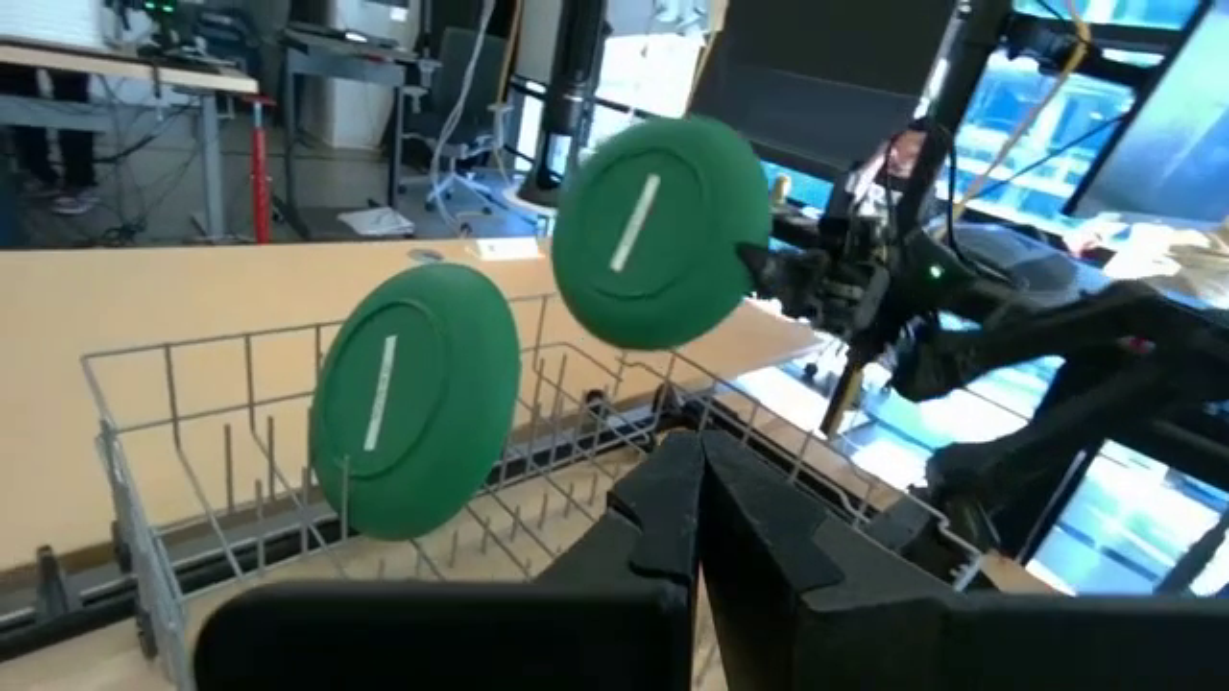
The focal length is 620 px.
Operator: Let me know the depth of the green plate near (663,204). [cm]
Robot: approx. 59.7 cm
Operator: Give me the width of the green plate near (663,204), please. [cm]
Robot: approx. 22.3 cm
